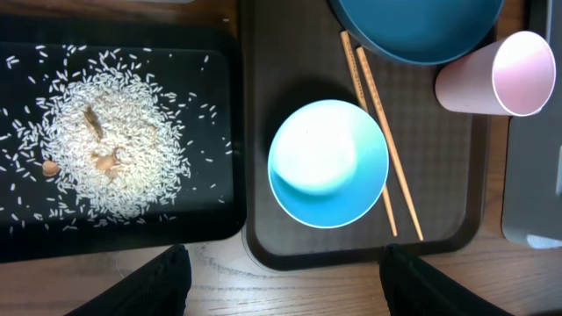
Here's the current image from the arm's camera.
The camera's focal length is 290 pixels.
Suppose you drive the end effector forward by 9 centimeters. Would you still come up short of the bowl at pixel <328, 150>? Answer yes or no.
yes
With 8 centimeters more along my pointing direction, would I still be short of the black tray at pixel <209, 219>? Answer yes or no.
yes
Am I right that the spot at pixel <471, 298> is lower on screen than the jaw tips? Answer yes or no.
yes
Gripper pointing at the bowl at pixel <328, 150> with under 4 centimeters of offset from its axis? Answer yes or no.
no
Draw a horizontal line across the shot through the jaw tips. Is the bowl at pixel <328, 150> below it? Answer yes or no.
no
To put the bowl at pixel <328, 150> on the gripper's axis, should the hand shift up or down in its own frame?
down
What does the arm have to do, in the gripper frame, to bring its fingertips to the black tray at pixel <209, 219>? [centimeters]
left 7.4, down 11.2, forward 16.2
